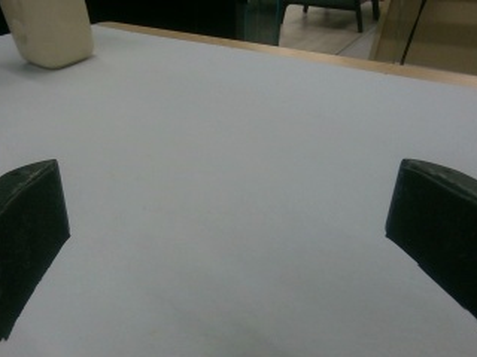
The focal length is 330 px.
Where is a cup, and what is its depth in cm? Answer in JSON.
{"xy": [48, 29], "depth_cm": 38.4}
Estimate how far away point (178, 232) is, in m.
0.186
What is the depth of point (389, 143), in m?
0.246
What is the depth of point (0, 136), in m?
0.286
